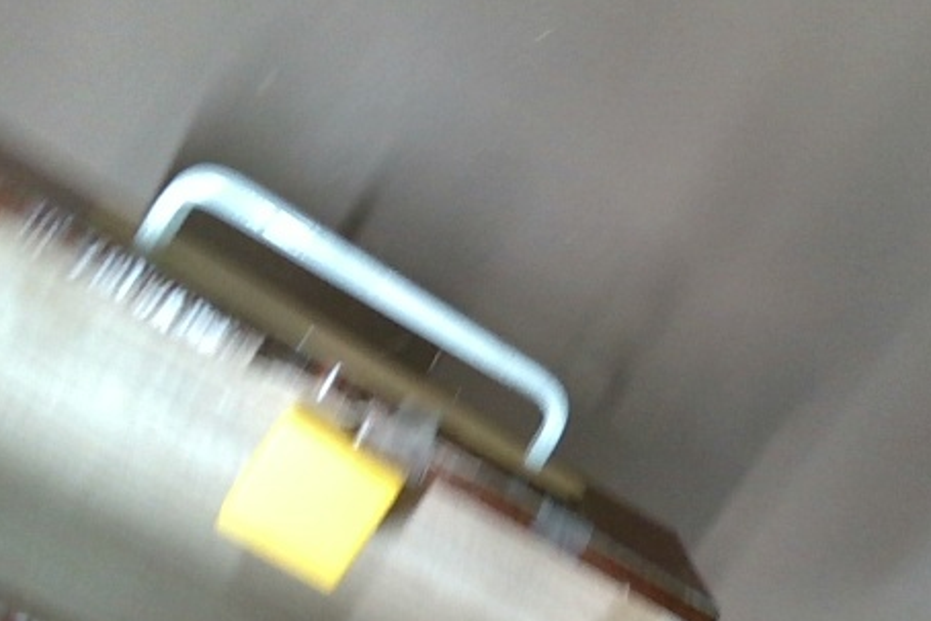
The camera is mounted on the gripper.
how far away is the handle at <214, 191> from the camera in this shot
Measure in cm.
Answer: It's roughly 28.6 cm from the lens.
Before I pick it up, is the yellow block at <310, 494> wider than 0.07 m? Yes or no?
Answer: No.
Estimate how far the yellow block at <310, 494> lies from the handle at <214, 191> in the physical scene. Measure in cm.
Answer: Best guess: 11.5 cm.
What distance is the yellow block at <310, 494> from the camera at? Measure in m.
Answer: The yellow block at <310, 494> sits about 0.288 m away.
